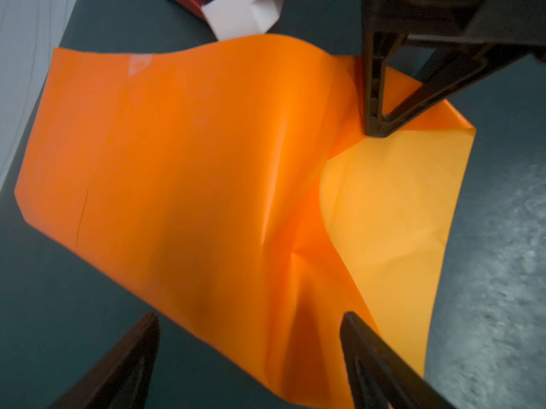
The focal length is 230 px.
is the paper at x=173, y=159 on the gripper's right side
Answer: No
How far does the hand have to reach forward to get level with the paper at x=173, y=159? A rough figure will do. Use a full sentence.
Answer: The forward offset of the paper at x=173, y=159 from the gripper's fingertips along the approach axis is 0.06 metres.
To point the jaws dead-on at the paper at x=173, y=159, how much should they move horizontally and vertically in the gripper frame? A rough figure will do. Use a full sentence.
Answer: The sideways and vertical offset from the gripper's axis to the paper at x=173, y=159 is 0.04 metres left and 0.05 metres up.
